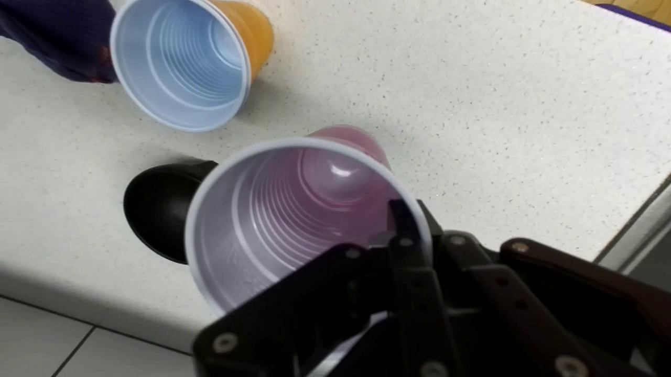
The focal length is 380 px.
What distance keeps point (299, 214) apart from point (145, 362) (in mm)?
528

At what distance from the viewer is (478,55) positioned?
13.63 inches

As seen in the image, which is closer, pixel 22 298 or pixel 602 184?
pixel 602 184

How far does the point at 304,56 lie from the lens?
36.9 centimetres

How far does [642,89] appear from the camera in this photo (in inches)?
13.38

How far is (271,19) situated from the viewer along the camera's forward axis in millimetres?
356

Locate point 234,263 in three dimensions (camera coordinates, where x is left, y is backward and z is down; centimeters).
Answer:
(4.4, -16.3, 3.2)

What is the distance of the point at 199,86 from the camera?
30.4 centimetres

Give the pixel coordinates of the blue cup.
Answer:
(180, 68)

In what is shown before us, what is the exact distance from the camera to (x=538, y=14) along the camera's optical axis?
324 mm

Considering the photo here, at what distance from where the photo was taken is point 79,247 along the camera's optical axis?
0.543 meters

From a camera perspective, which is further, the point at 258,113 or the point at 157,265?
the point at 157,265

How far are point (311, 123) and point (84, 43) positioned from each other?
8.82 inches

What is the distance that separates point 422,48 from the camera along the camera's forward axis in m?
0.350

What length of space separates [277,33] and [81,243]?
16.36 inches

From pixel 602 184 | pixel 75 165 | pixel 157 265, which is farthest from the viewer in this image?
pixel 157 265

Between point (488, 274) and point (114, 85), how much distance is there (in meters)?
0.440

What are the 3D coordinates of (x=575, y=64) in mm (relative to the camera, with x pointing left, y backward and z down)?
(-209, -338, -109)
